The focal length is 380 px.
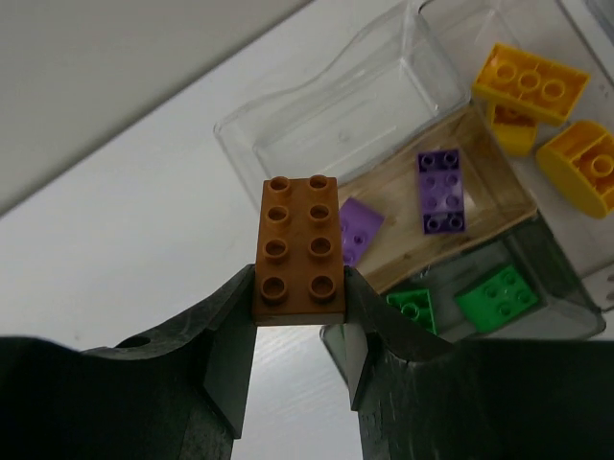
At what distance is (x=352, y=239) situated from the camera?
0.272 m

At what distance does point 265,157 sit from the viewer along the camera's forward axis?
1.085ft

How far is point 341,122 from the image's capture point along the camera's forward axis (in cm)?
31.9

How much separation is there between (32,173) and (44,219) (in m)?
0.046

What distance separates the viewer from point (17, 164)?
1.096 ft

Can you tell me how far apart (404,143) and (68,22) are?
227 mm

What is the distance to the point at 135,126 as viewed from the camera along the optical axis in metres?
0.354

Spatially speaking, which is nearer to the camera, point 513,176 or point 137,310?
point 513,176

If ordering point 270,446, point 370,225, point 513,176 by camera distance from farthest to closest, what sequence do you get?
1. point 270,446
2. point 370,225
3. point 513,176

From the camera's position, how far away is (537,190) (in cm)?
29.0

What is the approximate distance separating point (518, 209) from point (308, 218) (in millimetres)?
175

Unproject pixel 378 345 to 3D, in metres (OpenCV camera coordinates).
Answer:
(0.012, 0.023, 0.074)

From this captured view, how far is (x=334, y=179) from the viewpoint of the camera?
0.159 metres

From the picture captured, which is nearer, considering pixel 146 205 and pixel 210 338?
pixel 210 338

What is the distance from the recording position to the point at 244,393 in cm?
11.7

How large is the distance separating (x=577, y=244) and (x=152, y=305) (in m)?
0.363

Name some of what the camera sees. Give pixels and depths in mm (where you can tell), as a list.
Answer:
- brown lego (295, 241): 141 mm
- clear container (326, 96)

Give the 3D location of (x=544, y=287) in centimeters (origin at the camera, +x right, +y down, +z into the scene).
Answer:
(17.5, 4.6, 28.5)
